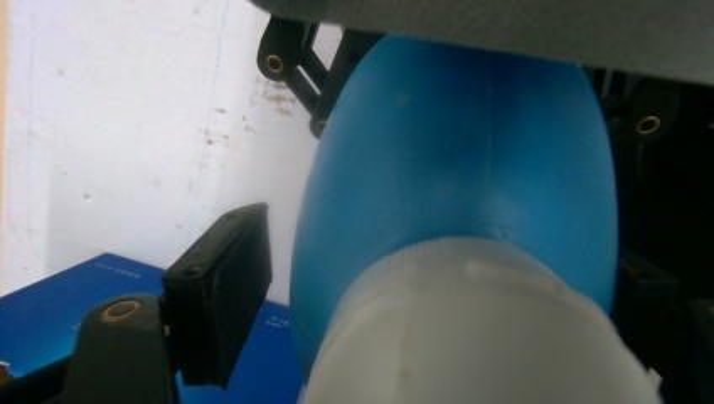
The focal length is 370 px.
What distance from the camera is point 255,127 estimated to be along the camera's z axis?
1.110 ft

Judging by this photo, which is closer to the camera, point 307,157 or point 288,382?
point 288,382

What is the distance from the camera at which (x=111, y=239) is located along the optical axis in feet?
1.25

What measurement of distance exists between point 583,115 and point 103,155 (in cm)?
41.6

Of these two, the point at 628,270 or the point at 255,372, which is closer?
the point at 628,270

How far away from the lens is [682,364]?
0.208 feet

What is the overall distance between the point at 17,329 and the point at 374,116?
1.082 ft

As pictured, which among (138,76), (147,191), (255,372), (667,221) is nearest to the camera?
(255,372)

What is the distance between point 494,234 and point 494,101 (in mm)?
25

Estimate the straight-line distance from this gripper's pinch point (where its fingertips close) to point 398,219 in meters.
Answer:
0.05

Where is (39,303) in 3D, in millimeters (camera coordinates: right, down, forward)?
(-254, 81, 290)

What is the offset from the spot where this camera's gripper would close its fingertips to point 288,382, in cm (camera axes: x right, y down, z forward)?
(-6.3, 13.2, 16.8)

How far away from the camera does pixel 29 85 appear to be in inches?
13.86

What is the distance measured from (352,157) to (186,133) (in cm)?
32.4

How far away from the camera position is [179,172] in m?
0.36

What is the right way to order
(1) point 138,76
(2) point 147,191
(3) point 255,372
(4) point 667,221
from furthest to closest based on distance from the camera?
(4) point 667,221, (2) point 147,191, (1) point 138,76, (3) point 255,372

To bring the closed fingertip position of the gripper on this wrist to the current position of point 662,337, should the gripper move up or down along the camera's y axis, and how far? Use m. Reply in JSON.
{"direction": "down", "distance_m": 0.019}

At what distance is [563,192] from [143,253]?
41.3cm

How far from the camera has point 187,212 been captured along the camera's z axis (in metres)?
0.37

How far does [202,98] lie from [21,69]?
0.18 meters

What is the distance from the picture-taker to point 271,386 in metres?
0.27

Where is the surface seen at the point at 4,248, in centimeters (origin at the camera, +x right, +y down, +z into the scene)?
(-38.9, 5.1, 40.0)

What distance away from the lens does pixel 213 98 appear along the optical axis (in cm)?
33.6

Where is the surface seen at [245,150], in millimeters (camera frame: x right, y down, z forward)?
(-106, -49, 345)

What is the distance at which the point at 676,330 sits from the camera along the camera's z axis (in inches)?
2.66

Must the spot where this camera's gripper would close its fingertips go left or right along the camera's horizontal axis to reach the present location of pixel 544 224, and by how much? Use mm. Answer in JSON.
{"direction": "right", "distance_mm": 24}
